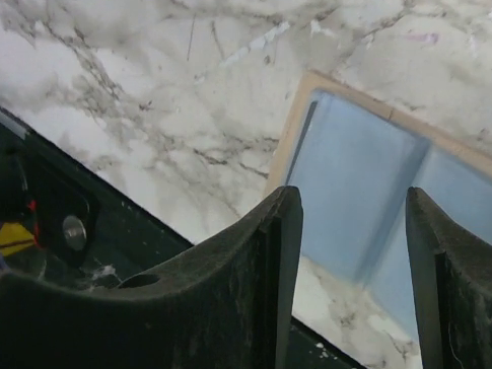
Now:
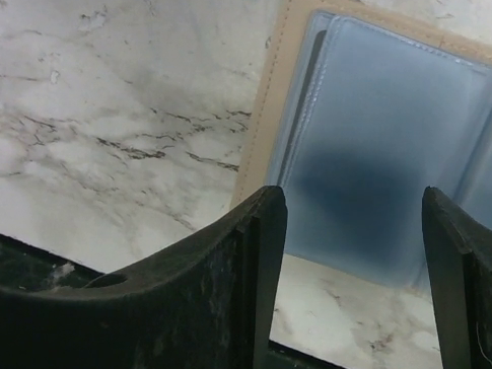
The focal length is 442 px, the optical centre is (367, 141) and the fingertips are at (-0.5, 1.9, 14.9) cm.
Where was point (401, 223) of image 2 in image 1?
[358, 230]
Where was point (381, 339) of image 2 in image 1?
[347, 316]
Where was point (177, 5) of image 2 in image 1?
[241, 72]
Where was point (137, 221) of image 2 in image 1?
[208, 205]
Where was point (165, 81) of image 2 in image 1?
[231, 116]
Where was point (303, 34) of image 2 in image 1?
[306, 100]
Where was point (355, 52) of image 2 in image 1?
[334, 116]
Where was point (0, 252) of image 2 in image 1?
[137, 218]
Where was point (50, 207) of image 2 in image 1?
[165, 191]
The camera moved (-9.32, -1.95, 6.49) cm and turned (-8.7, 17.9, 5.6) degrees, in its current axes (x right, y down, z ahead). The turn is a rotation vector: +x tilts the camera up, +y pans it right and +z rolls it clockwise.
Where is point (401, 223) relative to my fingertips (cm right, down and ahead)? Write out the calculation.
Same point in image 1: (358, 230)
Lens distortion: small
Corrected for the turn = (358, 230) rotated by (8.7, -17.9, -5.6) degrees = (222, 172)
Shift in x = 222 - 401 = -179 px
Pixels from centre = 222 - 367 = -145 px
Depth = (focal length · move right - pixels from centre · move ahead) / shift = (442 · (-9.32) - (-145) · 6.49) / (-179) = (-4119.44 - (-941.05)) / (-179) = -3178.39 / (-179) = 17.8 cm
Right of the camera = (x - centre x) · depth / focal length = (401 - 367) · 17.8 / 442 = 1.4 cm
Down from the camera = (y - centre y) · depth / focal length = (223 - 141) · 17.8 / 442 = 3.3 cm
From the fingertips = (right, down, depth) - fingertips = (1.4, 3.3, 17.8) - (-0.5, 1.9, 14.9) = (1.9, 1.4, 2.9) cm
Between the fingers? no
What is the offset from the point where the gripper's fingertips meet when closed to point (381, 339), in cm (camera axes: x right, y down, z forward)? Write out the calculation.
Same point in image 1: (347, 316)
Lens distortion: small
Corrected for the turn = (347, 316) rotated by (8.7, -17.9, -5.6) degrees = (221, 258)
Shift in x = 221 - 381 = -160 px
Pixels from centre = 221 - 367 = -146 px
Depth = (focal length · move right - pixels from centre · move ahead) / shift = (442 · (-9.32) - (-146) · 6.49) / (-160) = (-4119.44 - (-947.54)) / (-160) = -3171.9 / (-160) = 19.8 cm
Right of the camera = (x - centre x) · depth / focal length = (381 - 367) · 19.8 / 442 = 0.6 cm
Down from the camera = (y - centre y) · depth / focal length = (339 - 141) · 19.8 / 442 = 8.9 cm
From the fingertips = (right, down, depth) - fingertips = (0.6, 8.9, 19.8) - (-0.5, 1.9, 14.9) = (1.1, 7.0, 4.9) cm
Between the fingers? no
